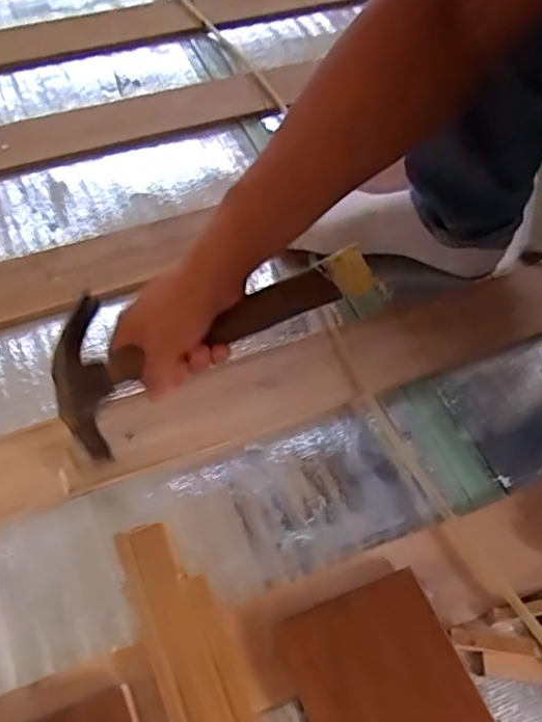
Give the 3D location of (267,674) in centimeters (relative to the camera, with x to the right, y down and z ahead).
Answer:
(-0.4, 23.8, 44.7)

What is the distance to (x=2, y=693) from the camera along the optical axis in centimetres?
41.4

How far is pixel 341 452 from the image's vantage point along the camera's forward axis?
22.06 inches

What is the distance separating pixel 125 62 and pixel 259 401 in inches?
22.07

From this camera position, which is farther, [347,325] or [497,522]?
[347,325]

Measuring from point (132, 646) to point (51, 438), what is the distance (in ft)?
0.62

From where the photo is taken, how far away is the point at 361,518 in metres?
0.53

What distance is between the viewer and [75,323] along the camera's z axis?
0.51 metres

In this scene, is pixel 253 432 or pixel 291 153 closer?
pixel 291 153

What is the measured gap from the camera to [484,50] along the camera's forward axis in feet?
1.38

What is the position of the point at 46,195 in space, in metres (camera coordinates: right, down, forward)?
(-0.265, -0.191, 0.703)

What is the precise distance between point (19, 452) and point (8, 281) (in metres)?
0.20

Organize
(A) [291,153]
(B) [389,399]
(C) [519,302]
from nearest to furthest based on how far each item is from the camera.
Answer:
(A) [291,153] < (B) [389,399] < (C) [519,302]

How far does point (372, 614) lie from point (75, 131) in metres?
0.65

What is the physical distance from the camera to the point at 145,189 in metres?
0.73

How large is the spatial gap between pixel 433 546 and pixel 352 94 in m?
0.36

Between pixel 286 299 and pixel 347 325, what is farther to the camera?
pixel 347 325

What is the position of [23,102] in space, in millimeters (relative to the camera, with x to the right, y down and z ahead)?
(-322, -332, 782)

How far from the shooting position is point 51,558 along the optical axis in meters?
0.48

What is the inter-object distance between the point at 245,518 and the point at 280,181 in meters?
0.28

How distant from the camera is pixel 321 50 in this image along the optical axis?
0.89 m

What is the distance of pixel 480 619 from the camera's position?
1.625 feet

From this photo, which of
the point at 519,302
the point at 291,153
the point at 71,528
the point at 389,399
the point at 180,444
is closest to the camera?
the point at 291,153
